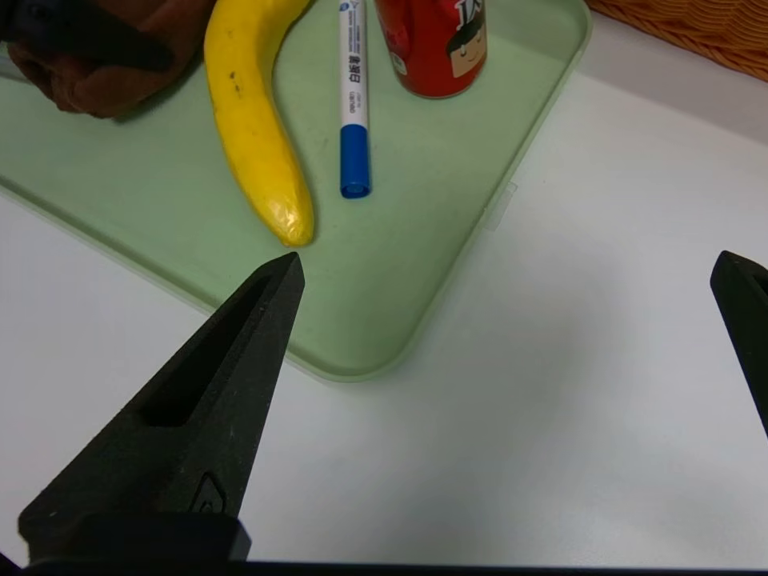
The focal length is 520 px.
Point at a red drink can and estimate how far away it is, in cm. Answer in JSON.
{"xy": [434, 29], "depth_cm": 25.3}
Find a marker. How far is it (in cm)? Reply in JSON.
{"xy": [355, 165], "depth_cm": 27.8}
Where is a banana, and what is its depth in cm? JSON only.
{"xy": [249, 25], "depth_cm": 28.7}
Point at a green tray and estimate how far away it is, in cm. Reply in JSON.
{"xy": [127, 178], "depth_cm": 30.0}
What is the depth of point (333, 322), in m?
0.266
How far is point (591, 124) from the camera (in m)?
0.296
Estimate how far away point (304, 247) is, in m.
0.279
